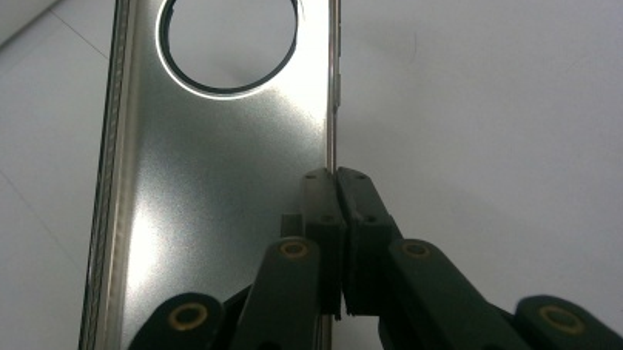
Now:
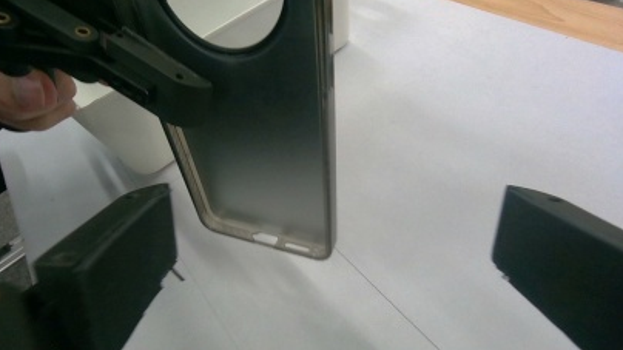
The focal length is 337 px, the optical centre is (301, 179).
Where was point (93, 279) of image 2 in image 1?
on the gripper
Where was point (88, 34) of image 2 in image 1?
moved
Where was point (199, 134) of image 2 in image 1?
moved
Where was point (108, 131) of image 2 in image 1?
out of view
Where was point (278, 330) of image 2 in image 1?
hidden
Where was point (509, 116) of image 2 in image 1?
out of view
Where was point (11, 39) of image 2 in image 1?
moved
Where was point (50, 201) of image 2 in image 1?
out of view
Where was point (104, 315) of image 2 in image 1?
on the gripper
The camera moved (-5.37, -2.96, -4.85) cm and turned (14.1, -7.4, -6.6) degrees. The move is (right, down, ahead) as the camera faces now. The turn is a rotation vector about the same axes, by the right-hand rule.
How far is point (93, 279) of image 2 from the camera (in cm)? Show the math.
Same point in image 1: it moves with the camera, so can't triangulate
Estimated depth ~ 6.0 cm
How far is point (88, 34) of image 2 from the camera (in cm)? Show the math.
Same point in image 1: it moved, so can't triangulate
Estimated depth ~ 11.9 cm
